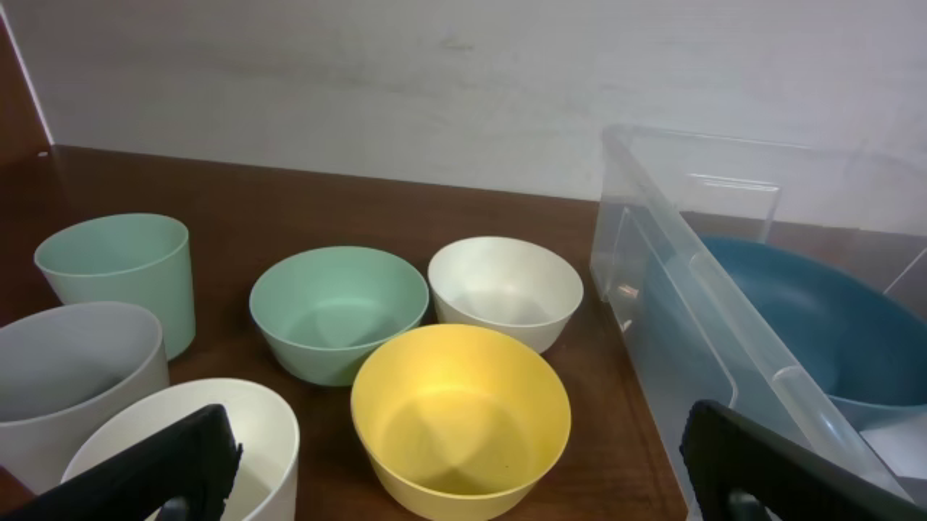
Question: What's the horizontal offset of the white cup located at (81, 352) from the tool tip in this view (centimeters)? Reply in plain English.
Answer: The left-right offset of the white cup located at (81, 352) with respect to the end effector is 19.6 cm left.

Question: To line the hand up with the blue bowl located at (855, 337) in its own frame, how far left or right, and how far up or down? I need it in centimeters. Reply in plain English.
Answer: In the gripper frame, pointing the fingers straight at the blue bowl located at (855, 337) calls for a shift of 30.2 cm right and 13.9 cm down.

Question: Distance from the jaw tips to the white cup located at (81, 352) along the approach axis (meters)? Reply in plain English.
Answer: Ignoring sideways offset, the white cup located at (81, 352) is ahead of the fingertips along the gripper's axis by 0.123 m.

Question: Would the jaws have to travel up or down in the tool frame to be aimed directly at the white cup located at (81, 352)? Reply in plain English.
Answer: To aim directly at the white cup located at (81, 352), the end effector must shift, in its own frame, down.

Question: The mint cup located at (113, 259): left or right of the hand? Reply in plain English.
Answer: With the gripper as reference, the mint cup located at (113, 259) sits to the left.

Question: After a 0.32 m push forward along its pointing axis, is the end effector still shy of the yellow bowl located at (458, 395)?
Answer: No.

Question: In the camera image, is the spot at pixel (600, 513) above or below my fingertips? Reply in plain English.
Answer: The spot at pixel (600, 513) appears below the fingertips in the camera image.

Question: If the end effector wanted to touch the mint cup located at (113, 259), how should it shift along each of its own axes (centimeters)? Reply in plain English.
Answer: In the gripper's frame, the offset from the fingertips to the mint cup located at (113, 259) is 23.6 cm left, 6.4 cm down and 20.9 cm forward.

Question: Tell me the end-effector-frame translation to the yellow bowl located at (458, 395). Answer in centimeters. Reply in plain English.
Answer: The TCP reaches the yellow bowl located at (458, 395) after a tool-frame translation of 0.4 cm left, 14.2 cm down and 16.7 cm forward.

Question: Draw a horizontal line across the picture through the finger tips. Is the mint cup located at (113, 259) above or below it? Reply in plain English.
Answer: The mint cup located at (113, 259) appears above the finger tips in the picture.

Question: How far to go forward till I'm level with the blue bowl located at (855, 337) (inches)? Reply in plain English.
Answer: The axial distance from the jaws to the blue bowl located at (855, 337) is 9.0 in.

